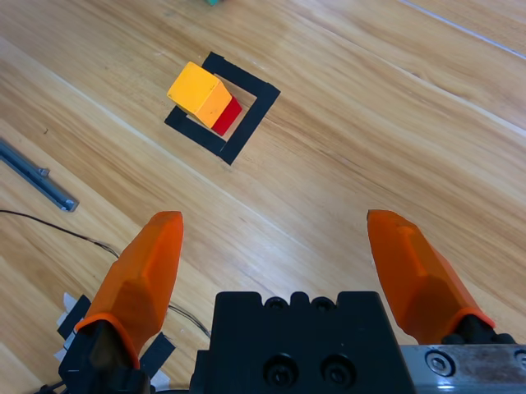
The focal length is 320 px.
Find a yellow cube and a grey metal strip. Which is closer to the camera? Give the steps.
Yellow cube: at (196, 92), depth ≈ 30.1 cm
Grey metal strip: at (37, 176), depth ≈ 39.8 cm
Compare the depths: 30.1 < 39.8
Closer to the camera: yellow cube
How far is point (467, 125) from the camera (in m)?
0.33
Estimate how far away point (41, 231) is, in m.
0.41
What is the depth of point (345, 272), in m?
0.34
